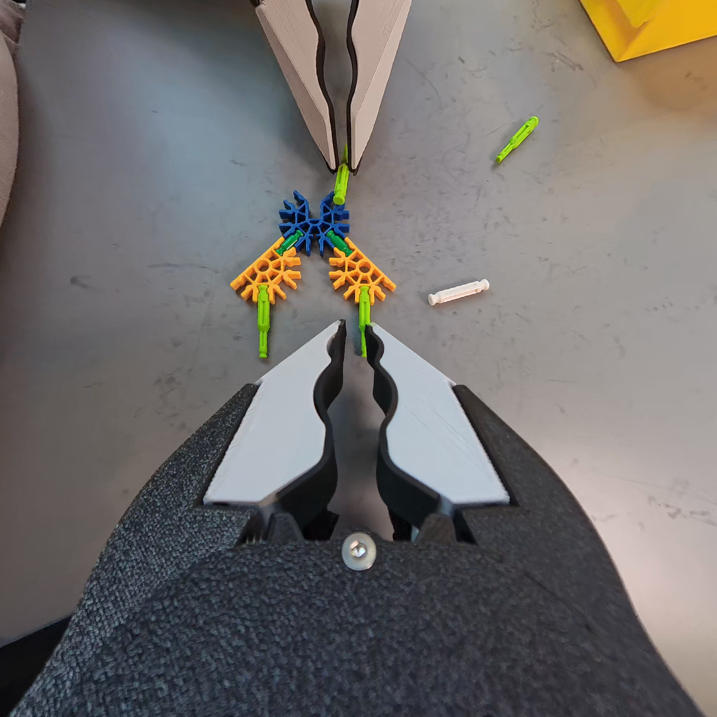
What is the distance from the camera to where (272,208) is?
0.548 ft

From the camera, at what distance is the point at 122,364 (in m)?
0.148

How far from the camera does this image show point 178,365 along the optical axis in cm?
15.0

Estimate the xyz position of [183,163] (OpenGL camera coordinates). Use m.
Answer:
(-0.098, 0.109, -0.168)

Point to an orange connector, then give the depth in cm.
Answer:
[360, 271], 15.6 cm

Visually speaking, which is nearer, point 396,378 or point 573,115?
point 396,378

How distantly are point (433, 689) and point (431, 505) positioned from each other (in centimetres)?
2.9

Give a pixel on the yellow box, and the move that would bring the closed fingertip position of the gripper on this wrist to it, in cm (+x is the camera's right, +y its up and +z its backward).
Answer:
[655, 27], offset (17.5, 18.0, -2.4)

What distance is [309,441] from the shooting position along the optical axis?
0.077 meters

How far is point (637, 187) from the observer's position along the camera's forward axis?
0.184 m

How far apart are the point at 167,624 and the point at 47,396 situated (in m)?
0.158

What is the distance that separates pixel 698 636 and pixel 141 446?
11.02 inches

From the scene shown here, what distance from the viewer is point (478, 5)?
199 mm

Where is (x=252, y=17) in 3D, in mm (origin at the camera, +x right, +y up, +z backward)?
(-66, 211, -187)

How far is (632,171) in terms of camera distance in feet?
0.608

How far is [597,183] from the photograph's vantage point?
182 millimetres

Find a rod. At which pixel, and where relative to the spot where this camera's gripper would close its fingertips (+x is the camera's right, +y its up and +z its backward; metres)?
[363, 310], offset (0.003, 0.010, -0.002)

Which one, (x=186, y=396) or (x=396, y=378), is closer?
(x=396, y=378)

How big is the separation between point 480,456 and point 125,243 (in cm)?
19.4

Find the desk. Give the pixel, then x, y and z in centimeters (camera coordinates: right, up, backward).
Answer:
(543, 388), at (9.8, -1.6, -16.0)

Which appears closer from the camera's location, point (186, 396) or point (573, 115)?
point (186, 396)
